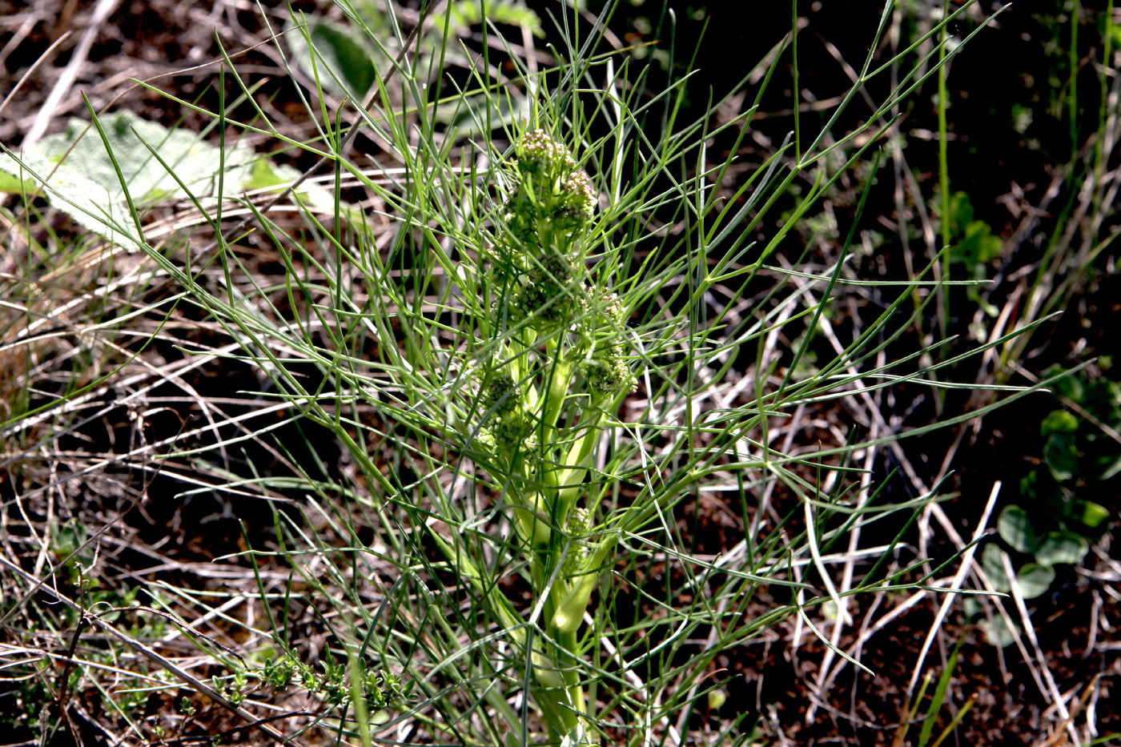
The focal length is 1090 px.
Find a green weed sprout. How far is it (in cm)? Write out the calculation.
Position in the image: (551, 399)
Edges: (537, 129), (555, 735)
Size in the image = sqrt((555 - 537)**2 + (735 - 129)**2) = 606 px
True size ~ 22.7 cm
Distance = focal length * true size / size in the image = 1090 * 22.7 / 606 = 40.8 cm
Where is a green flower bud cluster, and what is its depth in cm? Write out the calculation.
Position in the image: (546, 226)
Edges: (541, 318), (548, 136)
Size in the image = sqrt((548 - 541)**2 + (318 - 136)**2) = 182 px
True size ~ 6.5 cm
Distance = focal length * true size / size in the image = 1090 * 6.5 / 182 = 38.9 cm
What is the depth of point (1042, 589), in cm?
61.6
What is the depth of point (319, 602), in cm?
57.1
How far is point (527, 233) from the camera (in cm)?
39.4
